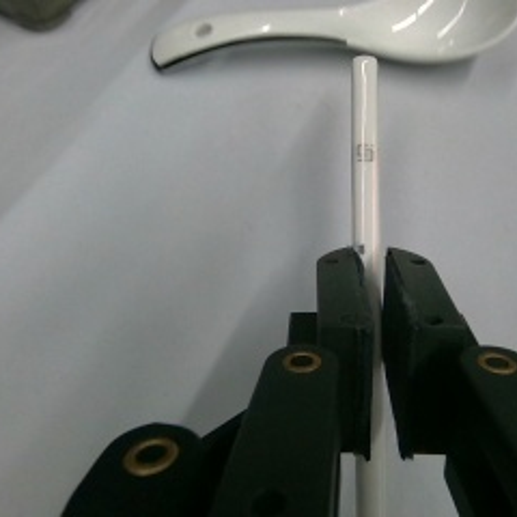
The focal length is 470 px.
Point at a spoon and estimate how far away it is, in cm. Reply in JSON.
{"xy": [414, 31], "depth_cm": 17.4}
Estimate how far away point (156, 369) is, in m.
0.123
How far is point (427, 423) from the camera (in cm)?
7.4
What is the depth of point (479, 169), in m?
0.163
